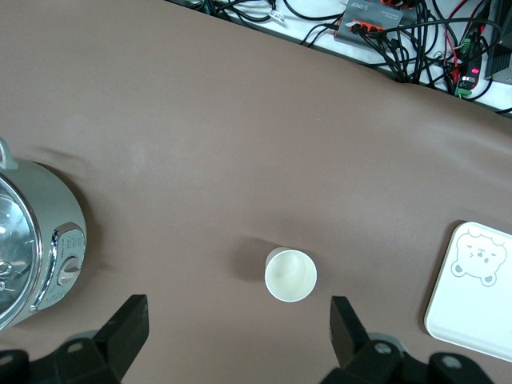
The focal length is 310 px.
(1) Distance the end effector must still advance to draw even with the white cup?
Solution: approx. 363mm
(2) Horizontal alignment with the white cup requires moving which way, left or right?
Solution: right
